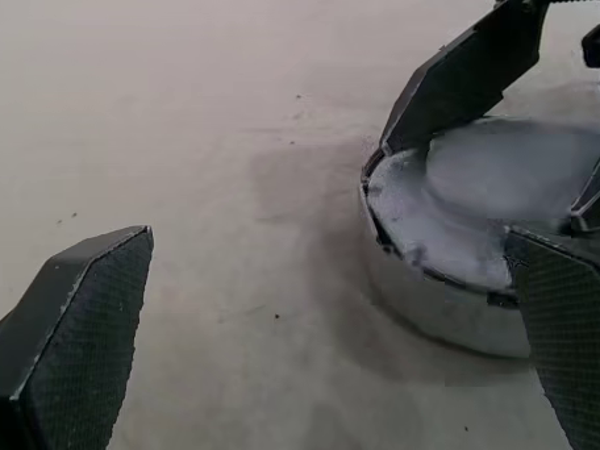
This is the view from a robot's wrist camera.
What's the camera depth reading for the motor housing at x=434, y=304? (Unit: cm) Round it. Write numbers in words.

fourteen centimetres

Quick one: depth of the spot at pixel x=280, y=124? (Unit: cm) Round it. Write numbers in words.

twenty-six centimetres

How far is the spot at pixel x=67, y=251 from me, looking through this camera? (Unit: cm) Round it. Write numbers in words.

eight centimetres

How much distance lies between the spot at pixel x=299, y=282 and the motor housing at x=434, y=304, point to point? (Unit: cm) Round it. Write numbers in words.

five centimetres

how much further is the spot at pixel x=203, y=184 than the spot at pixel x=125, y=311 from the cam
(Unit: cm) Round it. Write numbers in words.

fourteen centimetres

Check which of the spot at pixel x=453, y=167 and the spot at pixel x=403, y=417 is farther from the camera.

the spot at pixel x=453, y=167

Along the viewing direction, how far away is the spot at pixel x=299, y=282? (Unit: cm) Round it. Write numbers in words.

eighteen centimetres

